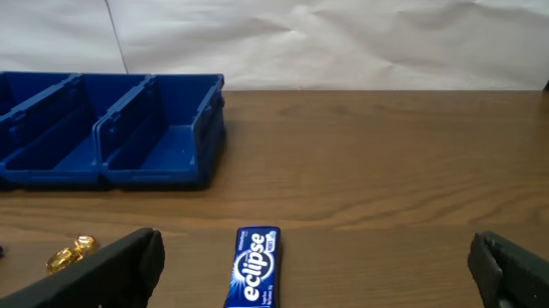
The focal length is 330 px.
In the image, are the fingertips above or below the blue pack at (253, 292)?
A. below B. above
B
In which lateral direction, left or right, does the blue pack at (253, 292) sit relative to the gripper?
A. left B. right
A
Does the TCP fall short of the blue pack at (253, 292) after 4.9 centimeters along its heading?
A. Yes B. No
A
